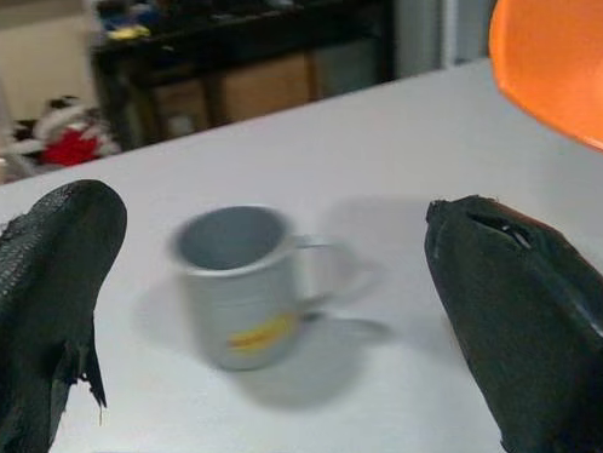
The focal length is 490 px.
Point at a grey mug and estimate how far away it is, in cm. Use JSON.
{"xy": [239, 290], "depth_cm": 27.3}
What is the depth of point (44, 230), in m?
0.073
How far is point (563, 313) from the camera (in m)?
0.064
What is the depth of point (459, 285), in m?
0.087
